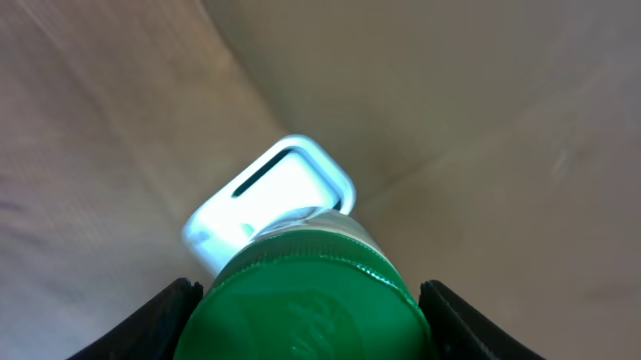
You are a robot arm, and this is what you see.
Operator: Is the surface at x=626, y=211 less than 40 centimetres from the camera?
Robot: Yes.
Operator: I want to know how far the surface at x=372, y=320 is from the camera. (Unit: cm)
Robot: 7
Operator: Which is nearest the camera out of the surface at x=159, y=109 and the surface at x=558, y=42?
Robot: surface at x=558, y=42
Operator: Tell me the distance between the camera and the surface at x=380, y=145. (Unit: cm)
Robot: 32
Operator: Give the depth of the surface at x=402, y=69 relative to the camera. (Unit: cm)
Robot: 27
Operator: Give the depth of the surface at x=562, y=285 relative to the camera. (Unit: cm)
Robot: 25
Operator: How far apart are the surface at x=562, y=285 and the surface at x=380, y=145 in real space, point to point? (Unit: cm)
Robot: 19
